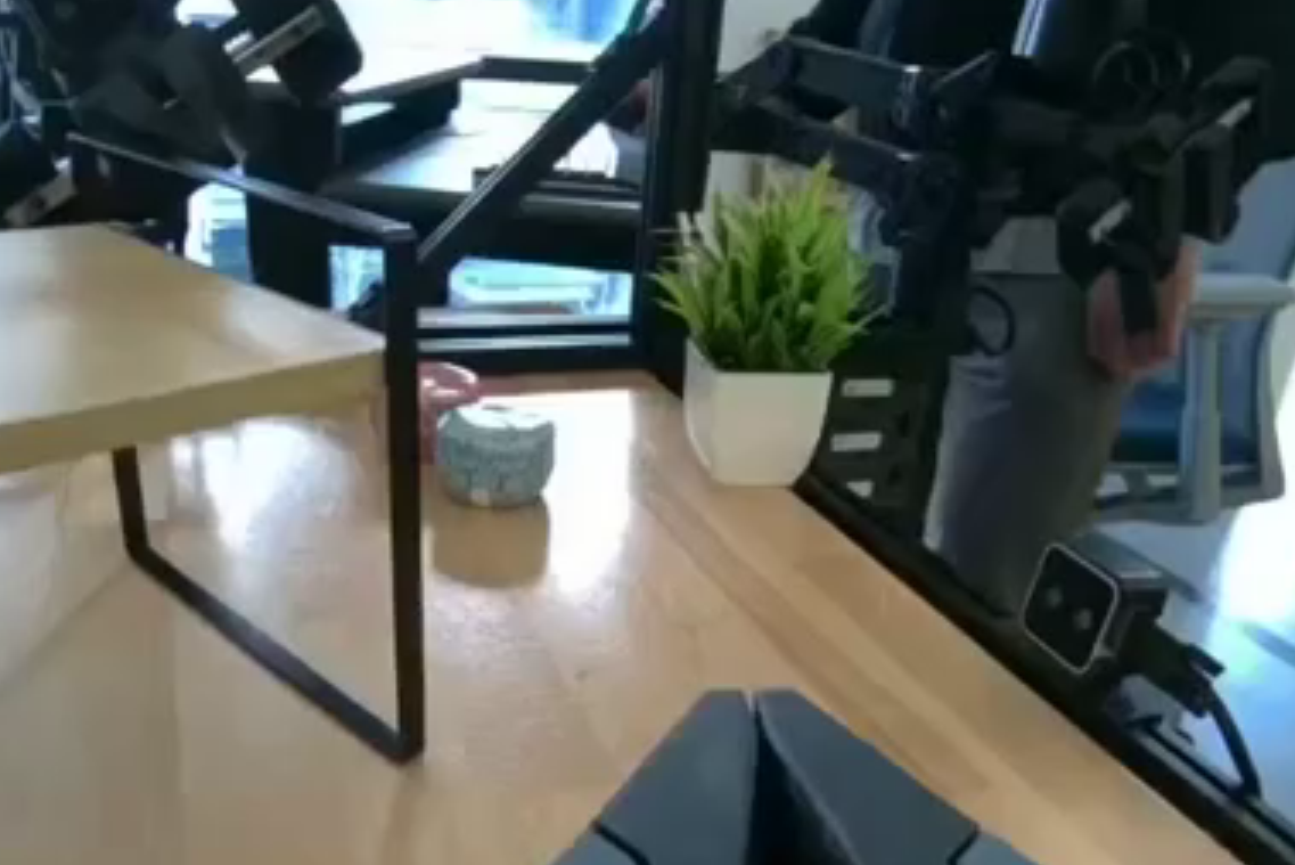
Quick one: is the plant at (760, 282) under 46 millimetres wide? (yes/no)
No.

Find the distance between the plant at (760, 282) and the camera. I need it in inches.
22.3 inches.

